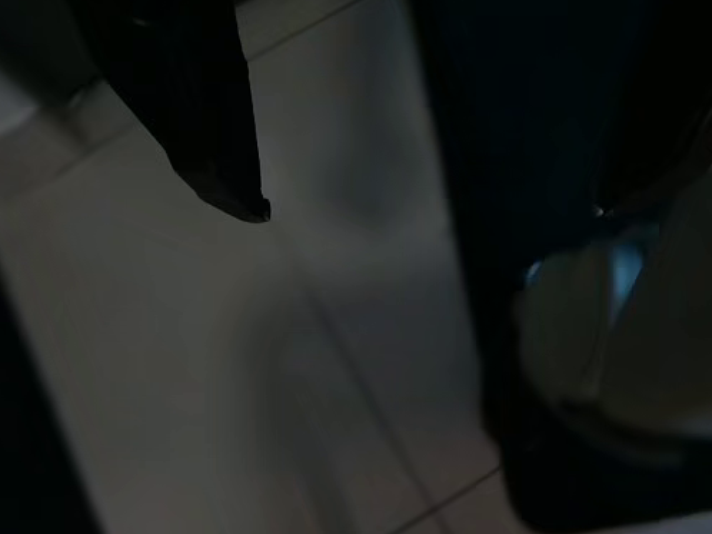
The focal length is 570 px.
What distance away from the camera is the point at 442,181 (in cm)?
63.3

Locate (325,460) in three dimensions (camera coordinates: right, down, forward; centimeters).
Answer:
(-3.1, 19.7, 57.5)

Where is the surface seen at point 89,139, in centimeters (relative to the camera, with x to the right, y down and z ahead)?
(-33.7, -16.1, 73.7)

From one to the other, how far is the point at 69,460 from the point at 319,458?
0.902 feet

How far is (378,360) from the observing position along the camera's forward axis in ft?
1.947

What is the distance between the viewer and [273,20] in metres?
0.769

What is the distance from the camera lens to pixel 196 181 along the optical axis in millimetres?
97

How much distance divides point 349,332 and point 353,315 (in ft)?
0.062

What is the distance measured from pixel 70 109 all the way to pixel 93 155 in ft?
0.207

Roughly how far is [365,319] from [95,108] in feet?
1.504

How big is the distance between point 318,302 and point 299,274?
1.57 inches

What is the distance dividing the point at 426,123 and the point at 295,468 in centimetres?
40.9

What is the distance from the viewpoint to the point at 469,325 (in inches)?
22.96

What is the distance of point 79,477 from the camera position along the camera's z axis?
2.014 feet

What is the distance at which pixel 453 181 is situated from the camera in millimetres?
630

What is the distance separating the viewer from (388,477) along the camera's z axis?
0.562 meters

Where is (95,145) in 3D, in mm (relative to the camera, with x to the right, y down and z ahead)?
(-328, -153, 733)

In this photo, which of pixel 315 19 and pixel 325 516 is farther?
pixel 315 19

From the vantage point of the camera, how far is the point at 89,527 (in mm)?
594
